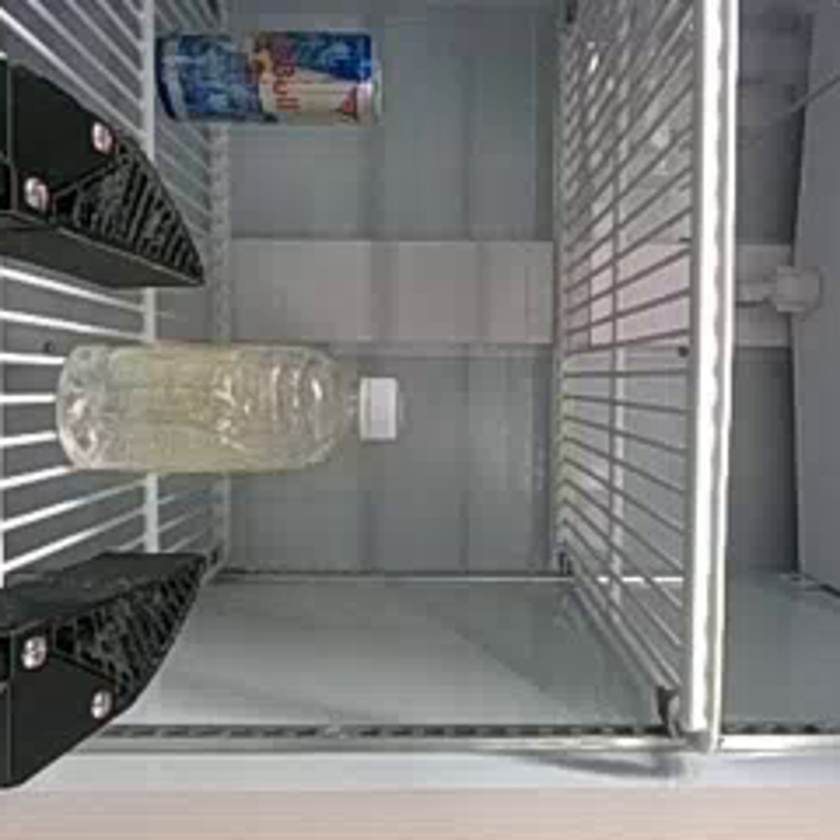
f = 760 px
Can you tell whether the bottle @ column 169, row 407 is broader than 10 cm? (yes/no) no
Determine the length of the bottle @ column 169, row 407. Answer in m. 0.151 m
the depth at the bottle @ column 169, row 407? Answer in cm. 33.8 cm
